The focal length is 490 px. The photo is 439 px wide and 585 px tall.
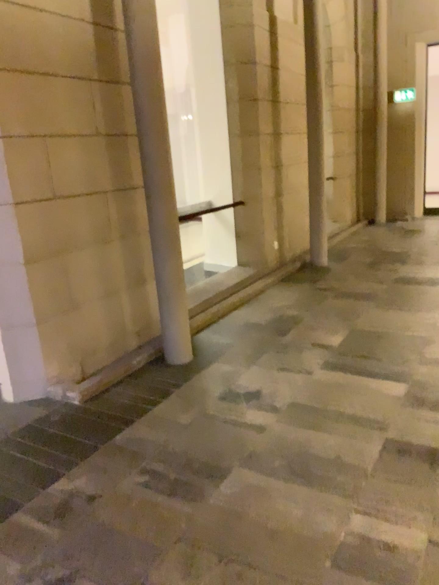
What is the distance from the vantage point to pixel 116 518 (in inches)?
84.5

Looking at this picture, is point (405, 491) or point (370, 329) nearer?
point (405, 491)

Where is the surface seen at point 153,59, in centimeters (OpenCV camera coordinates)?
(-43, -150, 325)

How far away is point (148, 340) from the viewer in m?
4.12

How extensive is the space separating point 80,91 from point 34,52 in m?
0.42

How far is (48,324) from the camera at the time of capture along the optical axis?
3326 mm

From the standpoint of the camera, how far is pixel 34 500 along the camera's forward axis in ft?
7.51

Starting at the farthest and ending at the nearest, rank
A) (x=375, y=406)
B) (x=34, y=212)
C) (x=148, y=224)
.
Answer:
(x=148, y=224), (x=34, y=212), (x=375, y=406)

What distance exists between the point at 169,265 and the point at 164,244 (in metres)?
0.15

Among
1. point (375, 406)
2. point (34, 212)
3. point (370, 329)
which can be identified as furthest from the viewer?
point (370, 329)

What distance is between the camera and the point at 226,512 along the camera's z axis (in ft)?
7.03

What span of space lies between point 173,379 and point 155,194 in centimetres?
131

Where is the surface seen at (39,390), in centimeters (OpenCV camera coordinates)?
(-122, 71, 333)

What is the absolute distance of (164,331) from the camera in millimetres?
3652

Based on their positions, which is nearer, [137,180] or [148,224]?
[148,224]

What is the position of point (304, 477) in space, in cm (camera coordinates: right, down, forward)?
(41, 91, 233)

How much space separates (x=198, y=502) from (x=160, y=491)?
0.21 metres

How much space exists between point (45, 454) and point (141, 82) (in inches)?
96.3

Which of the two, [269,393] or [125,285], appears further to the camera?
[125,285]

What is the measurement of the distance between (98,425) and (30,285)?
1.00 m

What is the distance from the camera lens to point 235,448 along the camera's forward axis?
102 inches

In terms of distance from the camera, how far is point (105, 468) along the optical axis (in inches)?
98.3

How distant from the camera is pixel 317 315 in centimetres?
460
